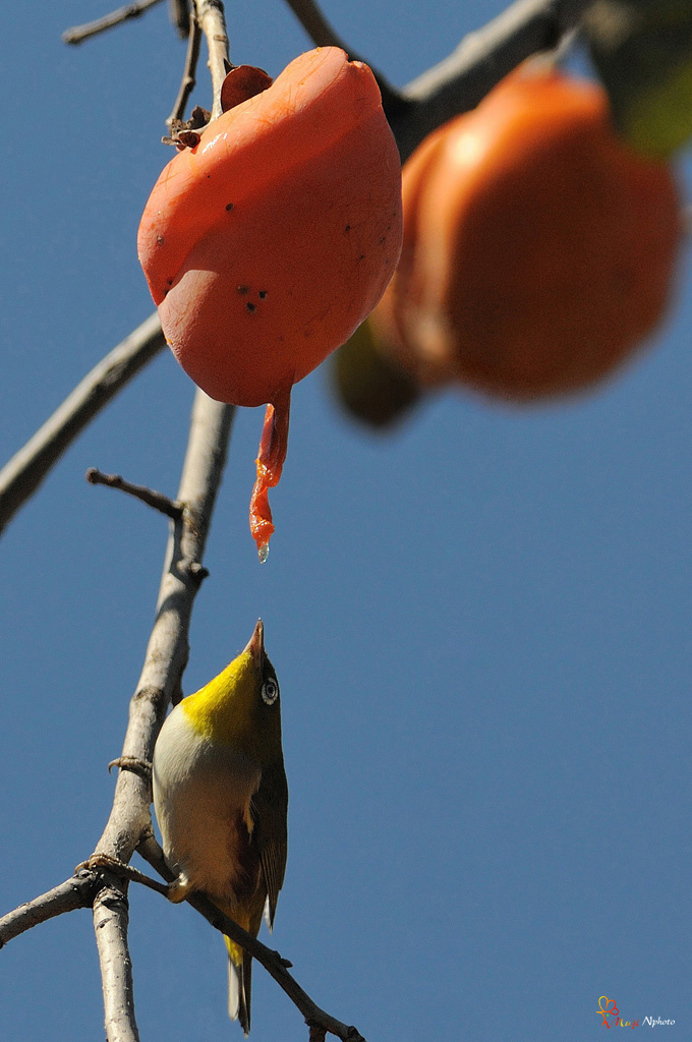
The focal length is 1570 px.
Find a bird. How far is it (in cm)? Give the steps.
Location: (227, 801)
Edge pixels: (246, 1033), (258, 620)
Apparent size = sqrt((258 - 246)**2 + (1033 - 620)**2) = 413 px
Actual size ~ 10.8 cm
Distance = focal length * actual size / apparent size = 1570 * 10.8 / 413 = 41.1 cm
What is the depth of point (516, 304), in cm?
38.8
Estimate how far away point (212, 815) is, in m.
0.403
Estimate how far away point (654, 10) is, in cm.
31.3
